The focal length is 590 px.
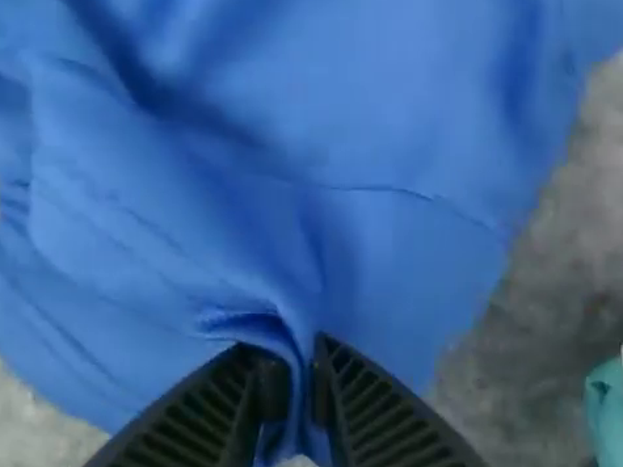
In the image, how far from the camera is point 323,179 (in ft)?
0.60

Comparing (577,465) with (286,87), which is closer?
(286,87)

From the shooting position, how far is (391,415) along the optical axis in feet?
0.34

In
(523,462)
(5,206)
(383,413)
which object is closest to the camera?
(383,413)

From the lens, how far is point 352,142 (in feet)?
0.59

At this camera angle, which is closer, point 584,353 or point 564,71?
point 564,71

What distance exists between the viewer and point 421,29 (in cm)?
18.0

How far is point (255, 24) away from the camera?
6.93 inches

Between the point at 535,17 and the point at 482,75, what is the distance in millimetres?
24

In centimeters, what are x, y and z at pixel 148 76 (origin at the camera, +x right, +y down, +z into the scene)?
(-4.6, -4.5, 17.4)

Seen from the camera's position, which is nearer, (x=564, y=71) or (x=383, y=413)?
(x=383, y=413)

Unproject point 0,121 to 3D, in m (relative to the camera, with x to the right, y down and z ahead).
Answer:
(-0.082, -0.030, 0.163)

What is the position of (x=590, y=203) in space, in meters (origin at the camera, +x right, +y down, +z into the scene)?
(0.100, -0.011, 0.209)

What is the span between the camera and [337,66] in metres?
0.18

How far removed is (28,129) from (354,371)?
110mm

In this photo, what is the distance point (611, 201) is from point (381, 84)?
0.10 metres

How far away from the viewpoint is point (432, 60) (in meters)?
0.18

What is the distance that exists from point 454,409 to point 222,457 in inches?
5.11

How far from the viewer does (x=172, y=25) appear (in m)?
0.17

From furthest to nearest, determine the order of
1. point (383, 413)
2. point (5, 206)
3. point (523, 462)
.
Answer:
1. point (523, 462)
2. point (5, 206)
3. point (383, 413)

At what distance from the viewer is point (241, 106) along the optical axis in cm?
17.8

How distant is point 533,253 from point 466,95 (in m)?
0.06

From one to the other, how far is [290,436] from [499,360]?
0.10 m
